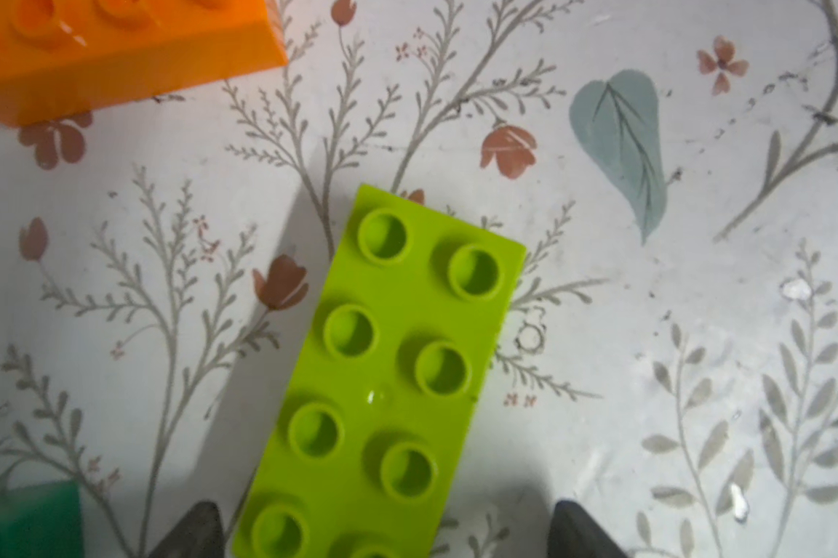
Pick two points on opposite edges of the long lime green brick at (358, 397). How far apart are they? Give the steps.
True size: about 3.2 cm
Edges: (292, 374), (465, 436)
Size in pixels = sqrt((465 - 292)^2 + (436 - 374)^2) = 184 px
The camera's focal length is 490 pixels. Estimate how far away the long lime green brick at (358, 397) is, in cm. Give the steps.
Distance from the camera = focal length * true size / size in pixels = 490 * 3.2 / 184 = 8.5 cm
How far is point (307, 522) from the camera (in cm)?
8.2
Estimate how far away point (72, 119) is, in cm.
10.5
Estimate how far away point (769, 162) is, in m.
0.10
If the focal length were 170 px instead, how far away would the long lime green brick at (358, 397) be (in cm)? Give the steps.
Distance from the camera = focal length * true size / size in pixels = 170 * 3.2 / 184 = 3.0 cm
